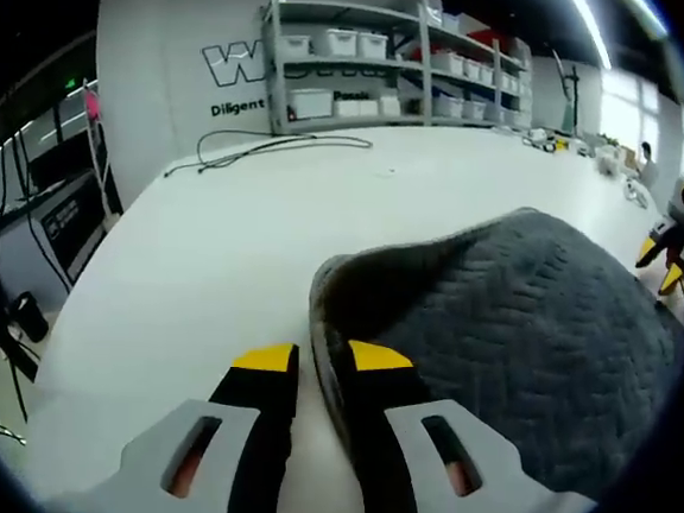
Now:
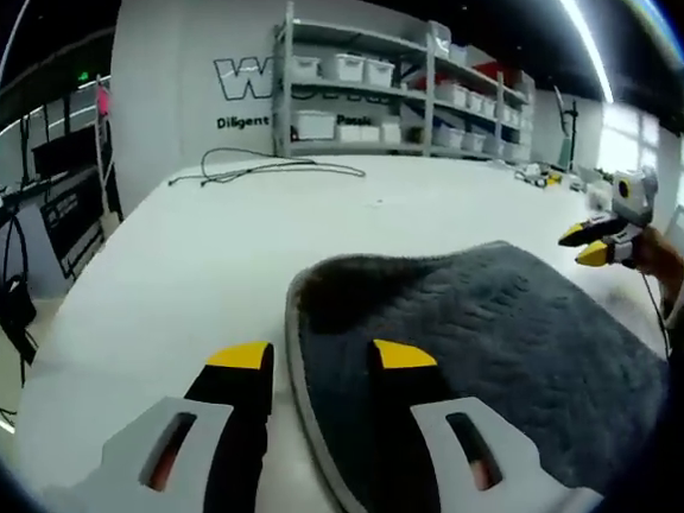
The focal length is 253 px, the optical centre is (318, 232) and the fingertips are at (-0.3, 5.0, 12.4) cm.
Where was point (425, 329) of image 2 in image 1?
[475, 315]
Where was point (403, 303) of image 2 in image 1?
[446, 285]
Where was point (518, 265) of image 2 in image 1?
[553, 233]
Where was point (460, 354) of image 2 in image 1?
[517, 341]
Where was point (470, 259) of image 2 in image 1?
[506, 229]
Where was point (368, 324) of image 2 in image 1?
[413, 315]
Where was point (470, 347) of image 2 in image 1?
[527, 332]
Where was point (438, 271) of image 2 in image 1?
[477, 245]
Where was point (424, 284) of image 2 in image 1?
[465, 261]
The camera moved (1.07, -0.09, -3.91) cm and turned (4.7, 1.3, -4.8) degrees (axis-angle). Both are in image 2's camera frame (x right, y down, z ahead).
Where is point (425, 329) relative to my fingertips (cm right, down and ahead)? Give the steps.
In image 1: (475, 315)
Lens distortion: too large to triangulate
Depth ≈ 16.0 cm
Right of the camera ≈ 7.7 cm
Down from the camera ≈ 7.0 cm
Offset = (right, down, depth) - fingertips = (7.7, 7.0, 16.0) - (-0.3, 5.0, 12.4) = (8.0, 2.0, 3.6) cm
Between the fingers? no
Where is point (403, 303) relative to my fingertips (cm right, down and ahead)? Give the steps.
In image 1: (446, 285)
Lens distortion: too large to triangulate
Depth ≈ 18.4 cm
Right of the camera ≈ 6.6 cm
Down from the camera ≈ 5.5 cm
Offset = (right, down, depth) - fingertips = (6.6, 5.5, 18.4) - (-0.3, 5.0, 12.4) = (6.9, 0.5, 6.0) cm
Between the fingers? no
